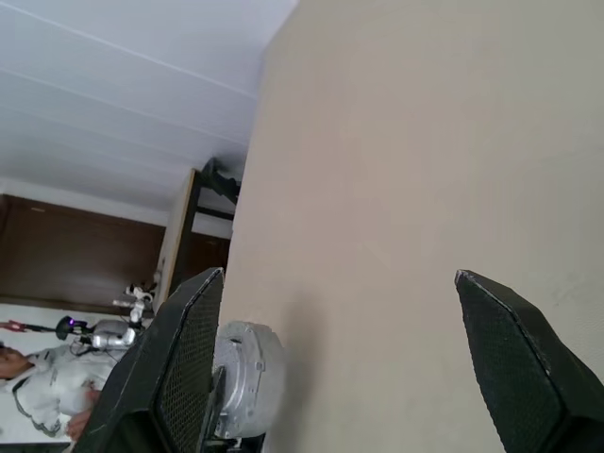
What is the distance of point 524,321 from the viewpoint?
75mm

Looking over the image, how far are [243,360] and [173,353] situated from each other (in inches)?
8.73

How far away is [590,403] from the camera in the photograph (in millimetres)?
61

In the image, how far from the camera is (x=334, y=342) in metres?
0.29

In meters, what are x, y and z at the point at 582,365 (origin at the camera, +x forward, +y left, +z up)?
(0.067, -0.052, -0.026)

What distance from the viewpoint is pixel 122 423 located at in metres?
0.06

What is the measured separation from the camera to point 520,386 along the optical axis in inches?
2.88

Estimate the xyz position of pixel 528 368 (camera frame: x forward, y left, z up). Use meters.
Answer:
(0.071, -0.044, -0.028)

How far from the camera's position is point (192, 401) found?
75 mm

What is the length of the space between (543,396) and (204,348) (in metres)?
0.07

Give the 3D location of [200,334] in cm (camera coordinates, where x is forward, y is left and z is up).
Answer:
(8.4, 2.2, -2.5)

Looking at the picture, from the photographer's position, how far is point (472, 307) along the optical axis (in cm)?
9.6

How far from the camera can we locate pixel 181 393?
0.07m

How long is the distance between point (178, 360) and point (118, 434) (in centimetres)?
1.5

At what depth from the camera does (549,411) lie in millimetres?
64
